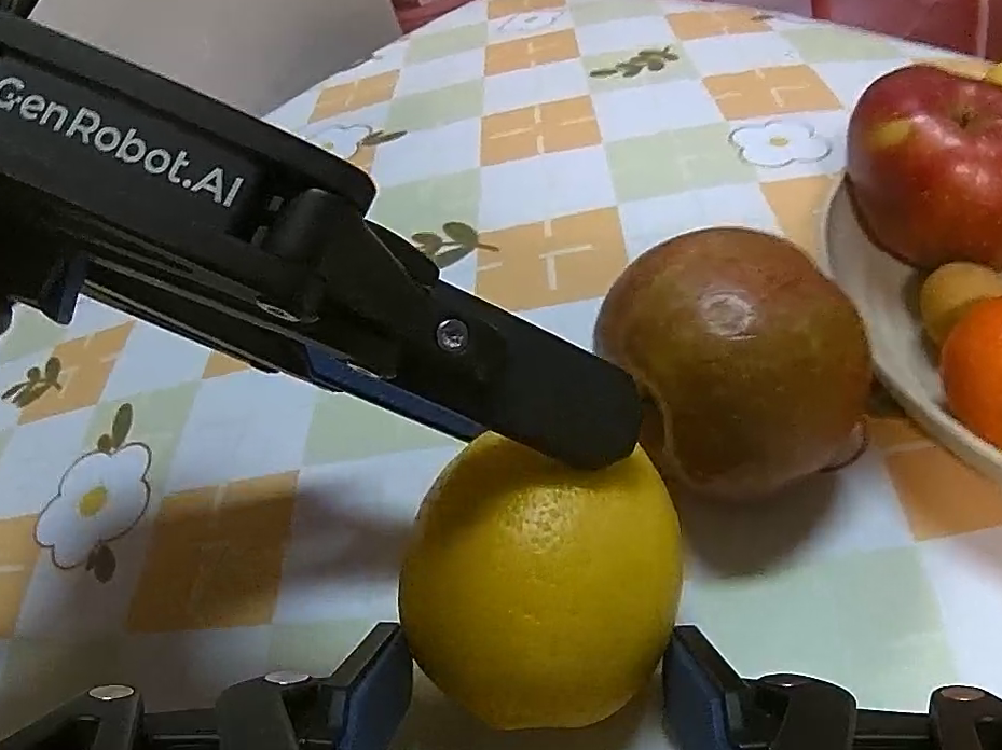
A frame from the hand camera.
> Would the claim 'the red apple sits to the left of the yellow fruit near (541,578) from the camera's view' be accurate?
no
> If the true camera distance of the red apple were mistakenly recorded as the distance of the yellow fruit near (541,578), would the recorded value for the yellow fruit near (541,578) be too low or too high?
too high
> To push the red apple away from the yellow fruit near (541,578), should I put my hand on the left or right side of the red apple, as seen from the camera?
left
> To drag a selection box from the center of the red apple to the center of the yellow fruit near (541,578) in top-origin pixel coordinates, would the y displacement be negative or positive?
positive
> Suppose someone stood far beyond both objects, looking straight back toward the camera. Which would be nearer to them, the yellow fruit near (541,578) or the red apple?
the red apple
